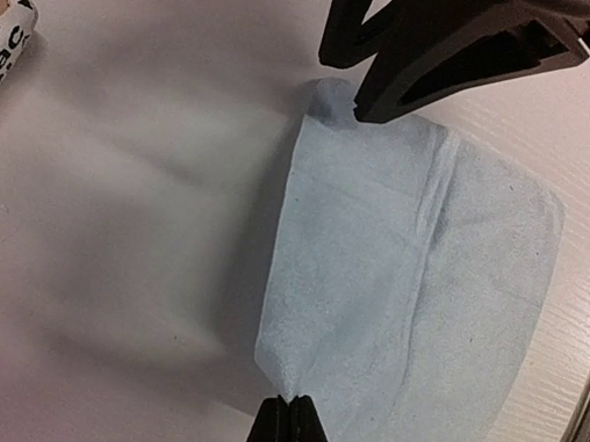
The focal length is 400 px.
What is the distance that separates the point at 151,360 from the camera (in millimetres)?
136

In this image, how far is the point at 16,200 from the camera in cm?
13.6

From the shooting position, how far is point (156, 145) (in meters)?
0.145

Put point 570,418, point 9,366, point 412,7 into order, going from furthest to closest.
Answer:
1. point 570,418
2. point 9,366
3. point 412,7

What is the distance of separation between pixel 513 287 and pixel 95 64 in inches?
8.10

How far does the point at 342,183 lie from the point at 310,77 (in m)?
0.046

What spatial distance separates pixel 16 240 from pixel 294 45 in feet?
0.466

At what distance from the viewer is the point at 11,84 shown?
14.1 centimetres

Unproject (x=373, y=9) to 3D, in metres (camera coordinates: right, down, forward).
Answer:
(0.037, -0.097, 0.163)

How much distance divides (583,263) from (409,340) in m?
0.103

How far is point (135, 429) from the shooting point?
13.2cm

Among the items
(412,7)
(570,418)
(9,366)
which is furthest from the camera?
(570,418)

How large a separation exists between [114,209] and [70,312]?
0.045 meters

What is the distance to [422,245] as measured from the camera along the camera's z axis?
151 mm

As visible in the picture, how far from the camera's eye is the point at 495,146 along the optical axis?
16.1cm

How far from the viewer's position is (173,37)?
15.1cm

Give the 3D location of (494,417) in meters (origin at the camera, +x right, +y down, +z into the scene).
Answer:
(0.089, 0.088, 0.147)

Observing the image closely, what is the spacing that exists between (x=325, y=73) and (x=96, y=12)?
0.360 ft

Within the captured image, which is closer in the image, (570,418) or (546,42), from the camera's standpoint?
(546,42)

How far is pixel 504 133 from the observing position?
16.3cm

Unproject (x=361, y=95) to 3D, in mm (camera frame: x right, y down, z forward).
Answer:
(22, -41, 124)

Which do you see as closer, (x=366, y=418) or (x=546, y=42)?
(x=546, y=42)
